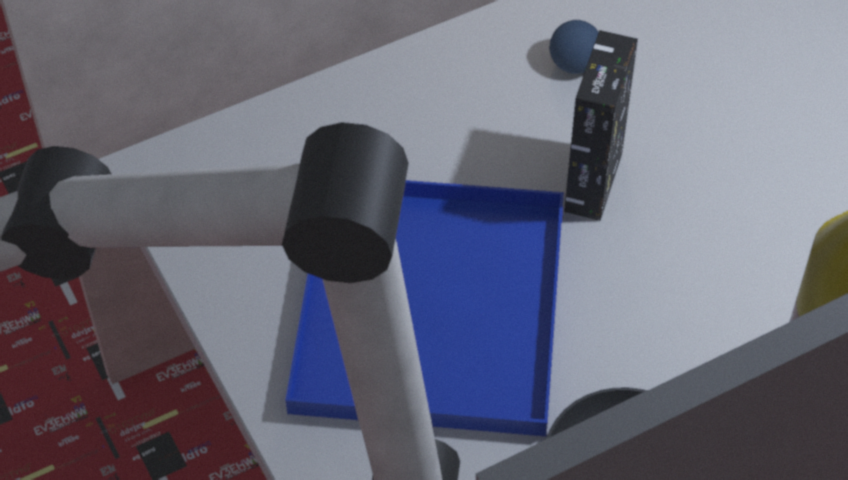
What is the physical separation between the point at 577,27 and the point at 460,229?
25.9 centimetres

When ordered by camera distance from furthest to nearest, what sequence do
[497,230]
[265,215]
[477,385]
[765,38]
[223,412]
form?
[223,412] > [765,38] > [497,230] > [477,385] > [265,215]

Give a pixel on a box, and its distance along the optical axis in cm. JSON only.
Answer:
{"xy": [599, 124], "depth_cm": 159.7}

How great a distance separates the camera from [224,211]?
1.10 metres

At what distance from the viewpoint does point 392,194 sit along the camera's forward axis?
3.421ft

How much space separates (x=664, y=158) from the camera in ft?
5.77

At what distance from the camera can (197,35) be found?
6.735 ft

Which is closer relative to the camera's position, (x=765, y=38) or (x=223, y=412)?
(x=765, y=38)

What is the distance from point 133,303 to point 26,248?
113.3 centimetres

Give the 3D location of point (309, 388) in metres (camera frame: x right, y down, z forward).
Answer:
(-0.106, 0.137, 1.593)

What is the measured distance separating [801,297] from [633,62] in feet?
1.03

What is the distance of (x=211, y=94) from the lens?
7.027ft

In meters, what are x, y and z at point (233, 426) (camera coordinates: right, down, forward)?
(-0.271, 0.265, 2.452)

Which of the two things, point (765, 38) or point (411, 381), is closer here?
point (411, 381)

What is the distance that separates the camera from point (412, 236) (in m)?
1.70

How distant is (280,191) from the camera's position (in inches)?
41.94

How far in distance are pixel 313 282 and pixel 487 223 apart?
0.18 meters

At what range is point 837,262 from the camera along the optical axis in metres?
1.37

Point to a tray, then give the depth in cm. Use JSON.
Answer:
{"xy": [458, 310], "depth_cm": 164.4}
